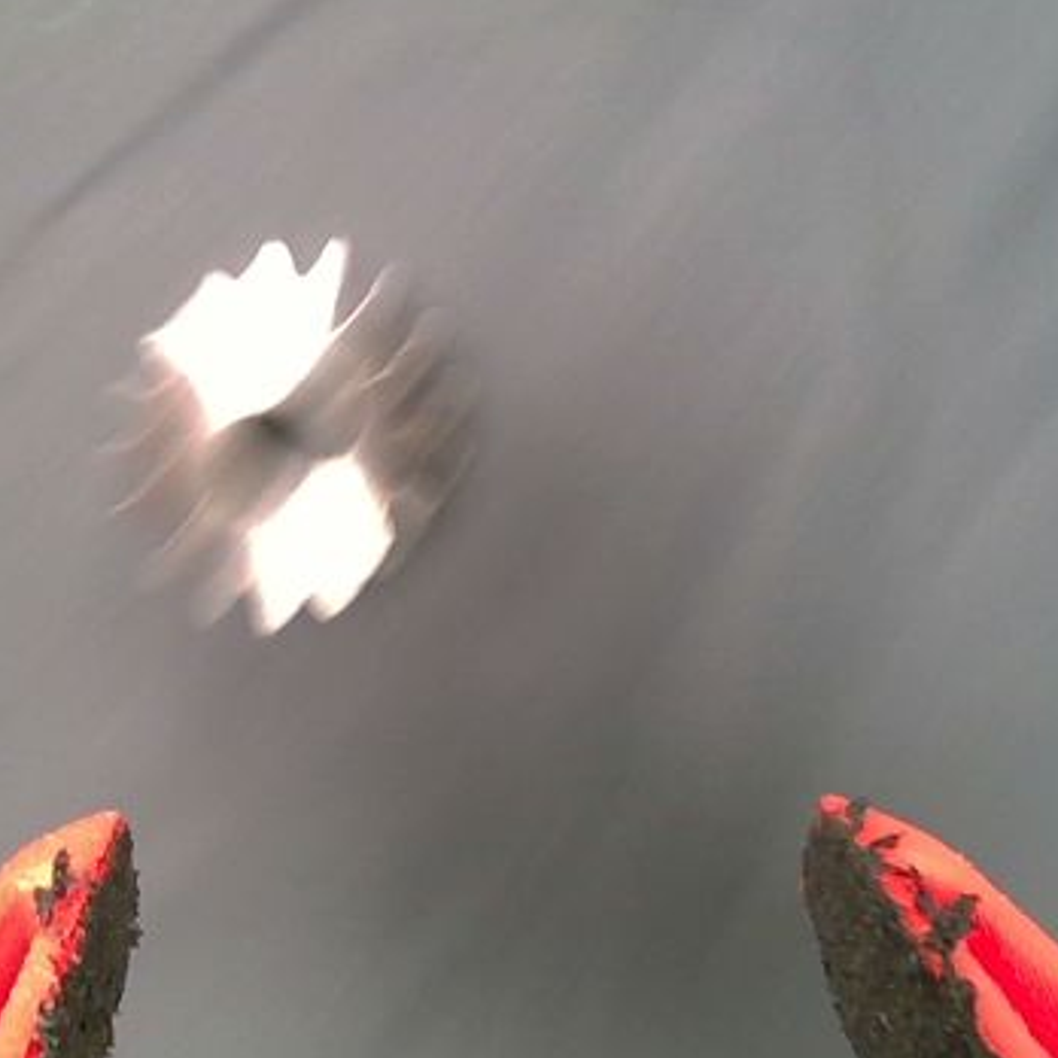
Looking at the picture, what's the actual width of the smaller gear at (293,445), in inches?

Around 2.6 inches, I'd say.

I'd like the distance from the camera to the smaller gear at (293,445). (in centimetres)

I'd say 20.7 centimetres.

